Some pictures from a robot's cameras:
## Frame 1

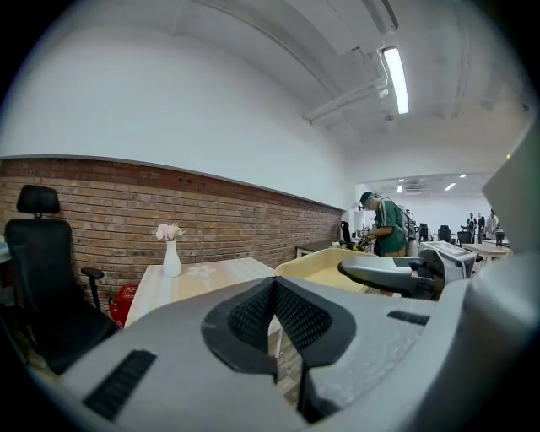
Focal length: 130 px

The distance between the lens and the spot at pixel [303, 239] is 192 centimeters.
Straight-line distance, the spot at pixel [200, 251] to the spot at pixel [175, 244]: 42 centimeters.
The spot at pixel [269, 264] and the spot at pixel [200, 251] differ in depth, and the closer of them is the spot at pixel [200, 251].
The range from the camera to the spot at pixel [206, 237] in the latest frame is 104 centimeters.
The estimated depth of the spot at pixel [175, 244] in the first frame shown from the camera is 61 centimeters.
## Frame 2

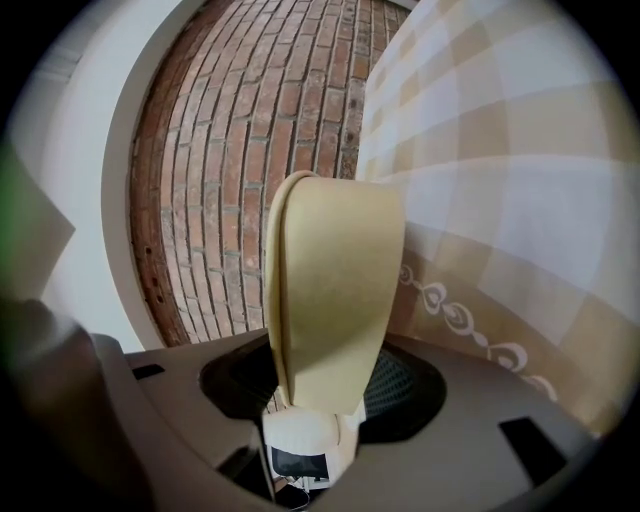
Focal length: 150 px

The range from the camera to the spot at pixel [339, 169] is 36 centimeters.
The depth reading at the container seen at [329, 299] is 6 centimeters.
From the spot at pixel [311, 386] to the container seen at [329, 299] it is 6 centimeters.
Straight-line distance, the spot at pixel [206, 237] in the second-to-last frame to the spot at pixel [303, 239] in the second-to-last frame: 140 centimeters.
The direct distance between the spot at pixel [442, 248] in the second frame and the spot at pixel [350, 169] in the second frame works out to 36 centimeters.
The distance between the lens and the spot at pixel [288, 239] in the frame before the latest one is 171 centimeters.
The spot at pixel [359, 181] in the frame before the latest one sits 279 centimeters from the camera.
